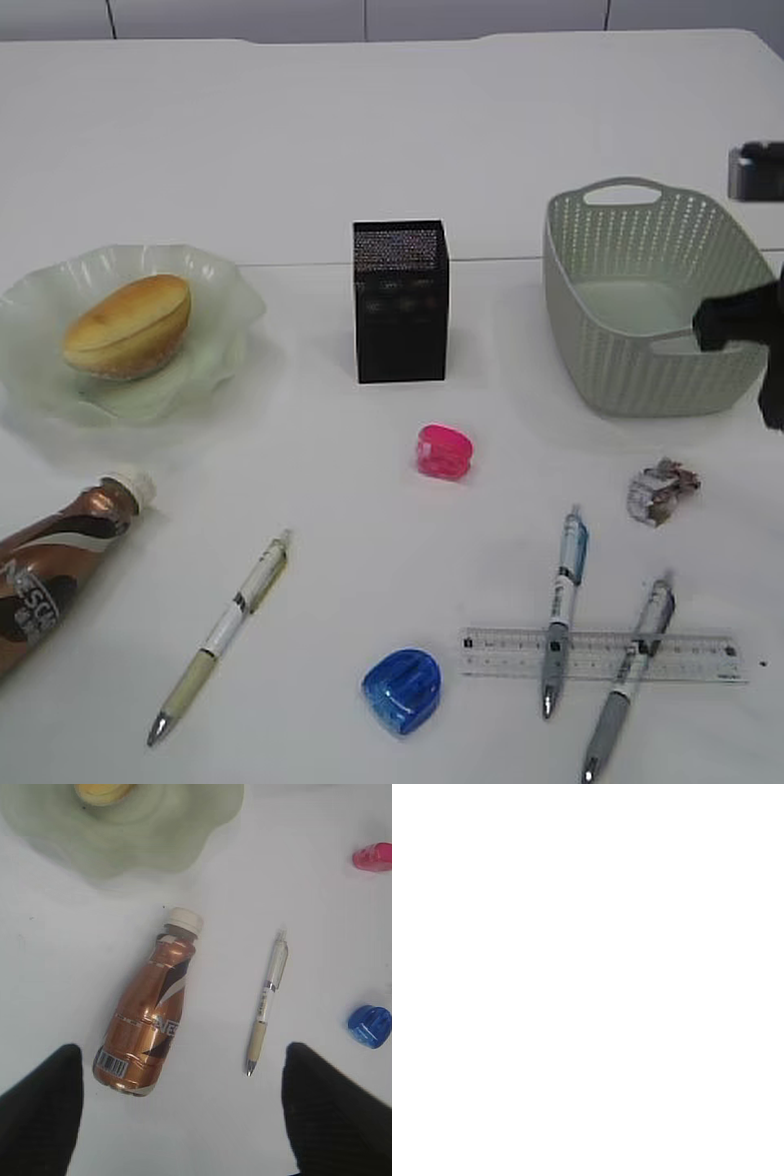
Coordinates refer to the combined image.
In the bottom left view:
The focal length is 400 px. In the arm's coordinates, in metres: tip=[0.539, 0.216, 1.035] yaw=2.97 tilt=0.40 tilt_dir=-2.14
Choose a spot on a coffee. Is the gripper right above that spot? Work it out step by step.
Coffee: pixel (149, 1021)
Spot straight below the gripper: (136, 1005)
Gap right in the image: about 0.010 m
Gap up in the image: about -0.012 m
Image right, in the arm's axes = (cos(yaw), sin(yaw)) = (cos(2.97), sin(2.97)) = (-0.985, 0.171)
Image up, in the arm's axes = (-sin(yaw), cos(yaw)) = (-0.171, -0.985)
Move = gap right * image right + gap up * image up = 0.010 * (-0.985, 0.171) + (-0.012) * (-0.171, -0.985) = (-0.008, 0.014) m
Goal = tip + move = (0.539, 0.216) + (-0.008, 0.014) = (0.531, 0.230) m
Distance to move = sqrt((-0.008)^2 + 0.014^2) = 0.016 m
Lined up (within 0.02 m)? 0.016 < 0.02, so yes
